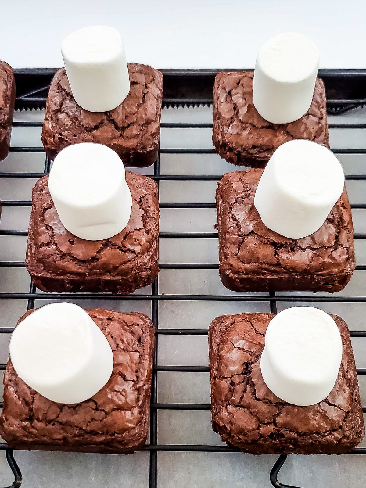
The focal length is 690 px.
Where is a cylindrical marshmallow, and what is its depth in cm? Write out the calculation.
Pixel: (62, 353)
Endpoints: (21, 321), (103, 386)
Apparent size = √((103 − 21)² + (386 − 321)²) = 105 px
Real size ≈ 3.5 cm
Depth = focal length × real size ÷ apparent size = 690 × 3.5 ÷ 105 = 23.0 cm
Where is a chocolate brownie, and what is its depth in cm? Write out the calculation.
Pixel: (275, 250)
Endpoints: (217, 220), (353, 272)
Apparent size = √((353 − 217)² + (272 − 220)²) = 146 px
Real size ≈ 5.8 cm
Depth = focal length × real size ÷ apparent size = 690 × 5.8 ÷ 146 = 27.4 cm
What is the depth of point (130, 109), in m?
0.29
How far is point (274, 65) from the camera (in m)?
0.27
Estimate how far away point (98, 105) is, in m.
0.28
